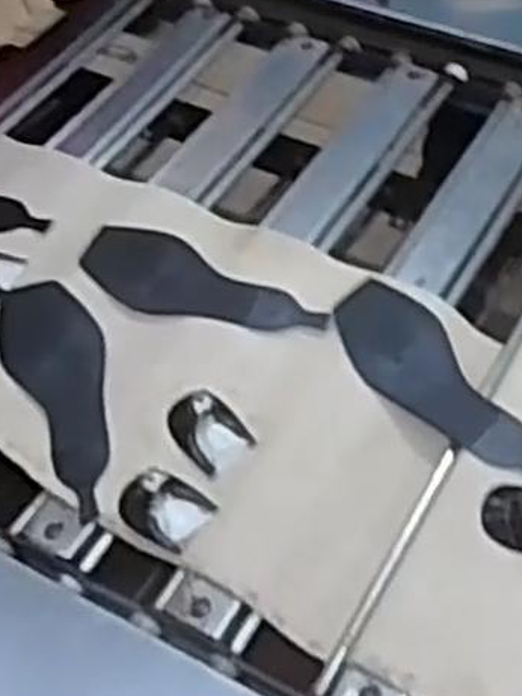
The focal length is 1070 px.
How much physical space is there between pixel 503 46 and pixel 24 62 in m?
0.538

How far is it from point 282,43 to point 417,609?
2.181ft

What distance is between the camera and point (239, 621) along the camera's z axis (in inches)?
30.84

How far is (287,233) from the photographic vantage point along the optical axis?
38.91 inches

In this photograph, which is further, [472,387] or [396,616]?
[472,387]

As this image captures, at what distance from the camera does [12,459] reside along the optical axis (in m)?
0.882

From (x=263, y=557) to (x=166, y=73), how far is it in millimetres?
581

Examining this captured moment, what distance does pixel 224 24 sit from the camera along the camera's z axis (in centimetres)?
120.2

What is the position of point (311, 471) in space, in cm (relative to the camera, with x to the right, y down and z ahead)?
(4.1, 9.2, 84.4)

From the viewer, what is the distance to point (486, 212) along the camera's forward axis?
3.167 feet

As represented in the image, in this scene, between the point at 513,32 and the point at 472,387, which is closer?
the point at 472,387

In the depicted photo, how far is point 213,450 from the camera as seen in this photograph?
0.858 metres

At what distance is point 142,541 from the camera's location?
83.3 centimetres

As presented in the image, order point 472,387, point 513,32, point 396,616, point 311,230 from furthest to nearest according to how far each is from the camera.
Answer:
point 513,32
point 311,230
point 472,387
point 396,616

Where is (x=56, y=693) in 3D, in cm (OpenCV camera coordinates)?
(-12.6, 21.6, 75.1)

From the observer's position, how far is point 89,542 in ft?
2.758

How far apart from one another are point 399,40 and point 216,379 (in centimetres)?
46.9

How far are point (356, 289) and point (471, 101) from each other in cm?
29.3

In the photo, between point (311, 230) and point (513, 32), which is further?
point (513, 32)

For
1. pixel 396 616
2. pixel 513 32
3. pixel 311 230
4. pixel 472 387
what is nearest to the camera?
pixel 396 616

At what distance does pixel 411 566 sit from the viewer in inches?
30.52

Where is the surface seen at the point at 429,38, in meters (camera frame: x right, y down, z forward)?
(0.181, -0.336, 1.120)

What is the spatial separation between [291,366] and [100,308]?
186mm
